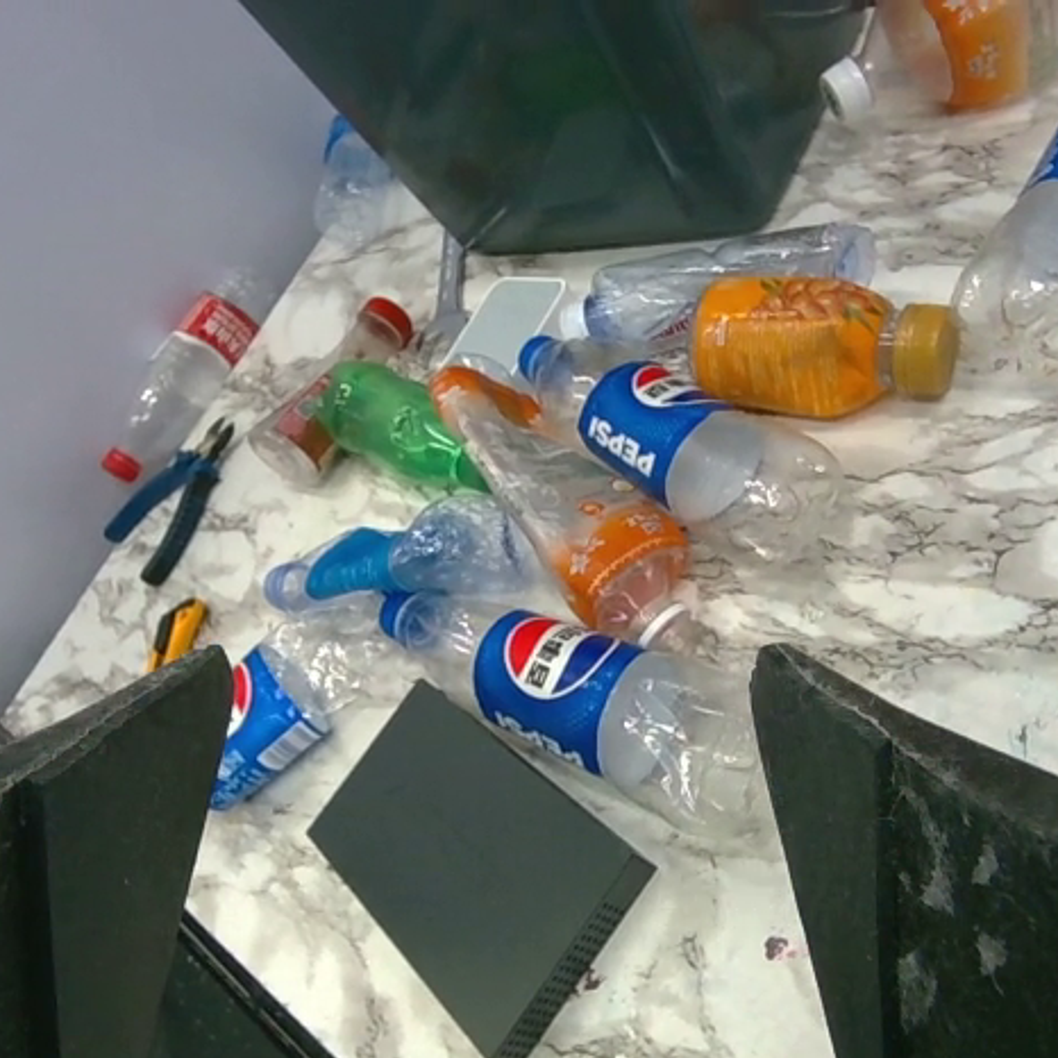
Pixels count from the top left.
grip width for the orange bottle at (795,346) (centimetres) = 6.3
the orange bottle at (795,346) longest dimension (centimetres) = 11.9
depth of the Pepsi bottle at (659,725) (centimetres) = 34.3
measured distance the orange bottle at (795,346) to the Pepsi bottle at (659,725) (centimetres) = 18.9
